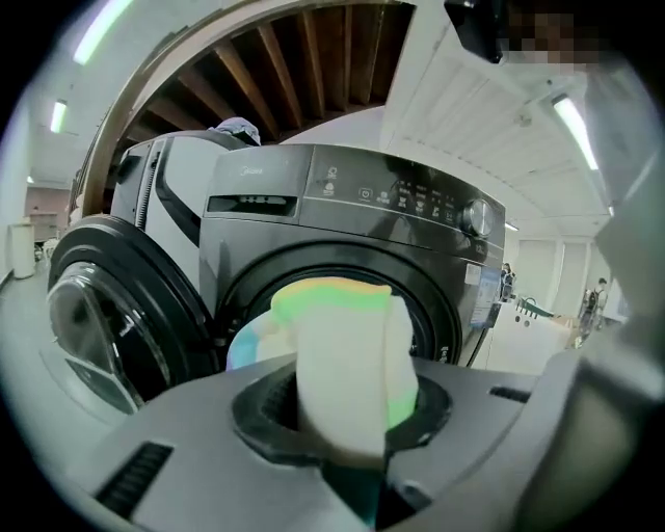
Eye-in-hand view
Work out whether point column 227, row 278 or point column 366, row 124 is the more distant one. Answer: Point column 366, row 124
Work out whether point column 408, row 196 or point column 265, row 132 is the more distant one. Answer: Point column 265, row 132
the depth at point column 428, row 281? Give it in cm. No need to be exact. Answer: ~23 centimeters
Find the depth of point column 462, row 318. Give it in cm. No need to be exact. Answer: ~23 centimeters
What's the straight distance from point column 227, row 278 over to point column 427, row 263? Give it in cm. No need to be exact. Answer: ~33 centimeters
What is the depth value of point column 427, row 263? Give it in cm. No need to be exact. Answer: ~22 centimeters
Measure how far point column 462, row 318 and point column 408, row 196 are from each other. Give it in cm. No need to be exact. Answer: ~23 centimeters
